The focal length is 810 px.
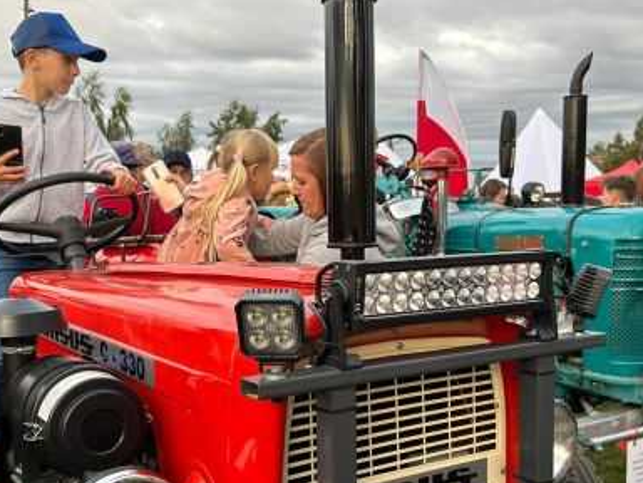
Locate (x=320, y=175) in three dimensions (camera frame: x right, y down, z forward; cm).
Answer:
(0, -22, 275)

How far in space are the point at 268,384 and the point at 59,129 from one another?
2.02 m

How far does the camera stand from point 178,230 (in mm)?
3050

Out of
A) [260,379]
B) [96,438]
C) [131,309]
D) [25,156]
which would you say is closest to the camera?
[260,379]

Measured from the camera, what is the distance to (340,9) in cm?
146

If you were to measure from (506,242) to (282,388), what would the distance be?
370 cm

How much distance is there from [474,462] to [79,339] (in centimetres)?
101

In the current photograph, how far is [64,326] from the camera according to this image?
1.84 meters

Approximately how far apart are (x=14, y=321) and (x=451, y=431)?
3.11 feet

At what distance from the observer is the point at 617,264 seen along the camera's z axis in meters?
4.13

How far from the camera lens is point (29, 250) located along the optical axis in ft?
8.67

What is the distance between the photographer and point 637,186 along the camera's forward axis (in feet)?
19.2

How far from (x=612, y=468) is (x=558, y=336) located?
3.55 metres

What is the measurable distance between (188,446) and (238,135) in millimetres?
1937

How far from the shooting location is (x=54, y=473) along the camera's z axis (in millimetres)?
1664

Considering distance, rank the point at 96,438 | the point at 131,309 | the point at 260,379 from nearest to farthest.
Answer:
the point at 260,379 → the point at 96,438 → the point at 131,309

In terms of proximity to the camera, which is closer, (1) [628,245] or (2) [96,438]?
(2) [96,438]

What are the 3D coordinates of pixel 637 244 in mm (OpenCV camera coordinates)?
(1541, 16, 4098)

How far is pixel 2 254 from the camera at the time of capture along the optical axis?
270cm

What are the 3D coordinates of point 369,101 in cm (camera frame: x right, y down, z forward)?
(8, -24, 145)

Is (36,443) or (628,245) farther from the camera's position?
(628,245)

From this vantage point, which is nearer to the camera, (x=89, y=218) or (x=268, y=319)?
(x=268, y=319)

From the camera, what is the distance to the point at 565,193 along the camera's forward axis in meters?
4.86
